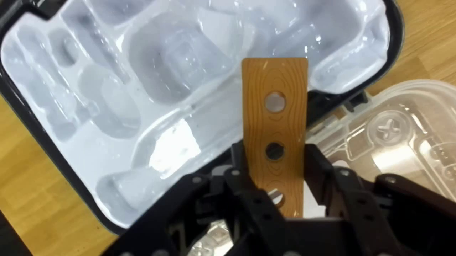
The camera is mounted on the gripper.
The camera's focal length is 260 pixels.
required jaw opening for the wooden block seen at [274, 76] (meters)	0.037
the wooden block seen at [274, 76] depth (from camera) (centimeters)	15.3
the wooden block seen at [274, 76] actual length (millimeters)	79
